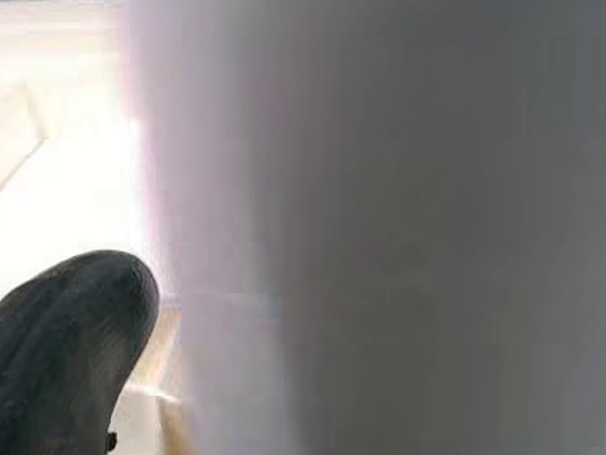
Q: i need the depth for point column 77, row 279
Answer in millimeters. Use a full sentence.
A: The camera sees point column 77, row 279 at a depth of 81 millimeters.
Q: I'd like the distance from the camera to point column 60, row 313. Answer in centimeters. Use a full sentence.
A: Along the camera's viewing axis, point column 60, row 313 is 7.4 centimeters out.
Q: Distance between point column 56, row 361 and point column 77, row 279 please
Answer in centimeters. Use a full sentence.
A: The segment joining point column 56, row 361 and point column 77, row 279 has a length of 1.4 centimeters.
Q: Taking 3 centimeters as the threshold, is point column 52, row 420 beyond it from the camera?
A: Yes.
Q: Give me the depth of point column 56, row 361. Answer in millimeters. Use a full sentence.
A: In camera coordinates, point column 56, row 361 has a depth of 69 millimeters.
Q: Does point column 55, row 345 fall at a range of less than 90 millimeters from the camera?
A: Yes.
